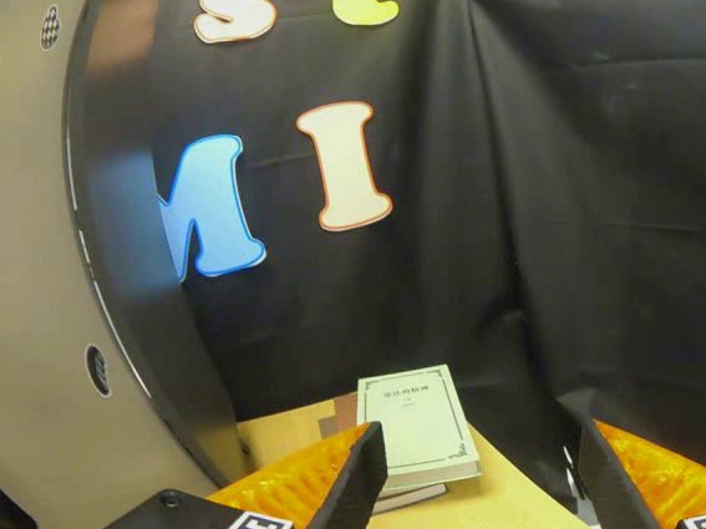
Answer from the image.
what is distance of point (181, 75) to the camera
Around 0.66 metres.

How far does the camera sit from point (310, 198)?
I'd estimate 0.77 metres.

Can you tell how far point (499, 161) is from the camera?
I'd say 0.73 metres.

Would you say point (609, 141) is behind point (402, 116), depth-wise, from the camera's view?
no

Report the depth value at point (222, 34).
It's about 0.68 metres away.

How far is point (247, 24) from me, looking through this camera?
About 0.69 metres from the camera.

